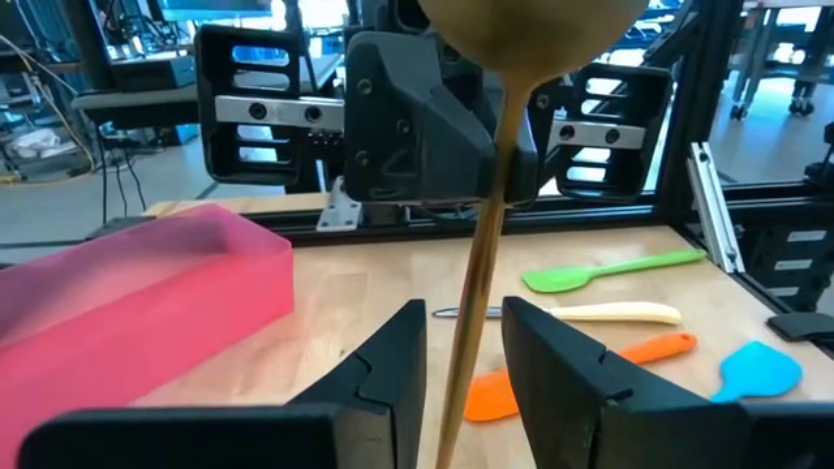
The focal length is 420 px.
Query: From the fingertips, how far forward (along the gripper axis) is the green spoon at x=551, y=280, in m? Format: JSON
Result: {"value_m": 0.305}
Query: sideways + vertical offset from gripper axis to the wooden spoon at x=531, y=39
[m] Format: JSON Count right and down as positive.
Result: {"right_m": 0.012, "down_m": -0.064}
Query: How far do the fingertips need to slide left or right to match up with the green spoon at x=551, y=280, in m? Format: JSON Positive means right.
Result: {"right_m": 0.127}
